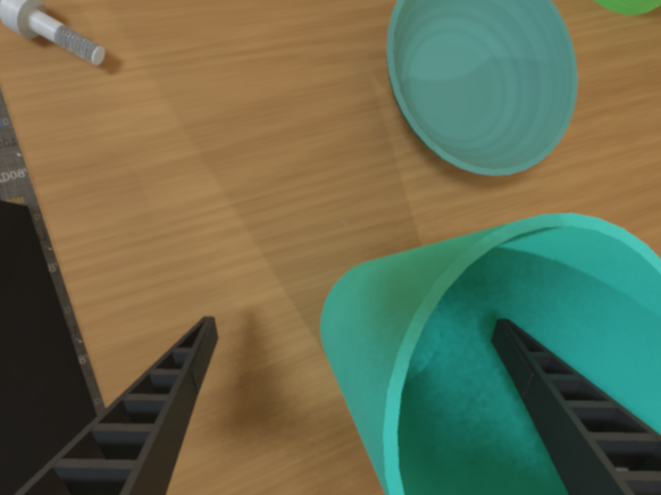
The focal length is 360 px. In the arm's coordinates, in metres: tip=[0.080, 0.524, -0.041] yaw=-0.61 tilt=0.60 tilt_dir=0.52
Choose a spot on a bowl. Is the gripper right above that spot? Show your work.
Bowl: pixel (482, 66)
Spot straight below the gripper: (339, 319)
Offset right in the image ≈ 0.087 m
Offset up in the image ≈ 0.124 m
Image right, in the arm's axes = (cos(yaw), sin(yaw)) = (cos(-0.61), sin(-0.61)) = (0.820, -0.573)
Image up, in the arm's axes = (-sin(yaw), cos(yaw)) = (0.573, 0.820)
Move = offset right * image right + offset up * image up = 0.087 * (0.820, -0.573) + 0.124 * (0.573, 0.820) = (0.142, 0.052) m
New position = tip + move = (0.080, 0.524) + (0.142, 0.052) = (0.222, 0.576) m
Distance to move = sqrt(0.142^2 + 0.052^2) = 0.151 m
Lined up (within 0.02 m)? 0.151 >= 0.02, so no
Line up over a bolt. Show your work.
Bolt: pixel (34, 22)
Spot straight below the gripper: (339, 319)
Offset right in the image ≈ -0.113 m
Offset up in the image ≈ 0.113 m
Image right, in the arm's axes = (cos(yaw), sin(yaw)) = (cos(-0.61), sin(-0.61)) = (0.820, -0.573)
Image up, in the arm's axes = (-sin(yaw), cos(yaw)) = (0.573, 0.820)
Move = offset right * image right + offset up * image up = -0.113 * (0.820, -0.573) + 0.113 * (0.573, 0.820) = (-0.028, 0.157) m
New position = tip + move = (0.080, 0.524) + (-0.028, 0.157) = (0.052, 0.681) m
Distance to move = sqrt((-0.028)^2 + 0.157^2) = 0.159 m
Lined up before the move (within 0.02 m)? 0.159 >= 0.02, so no
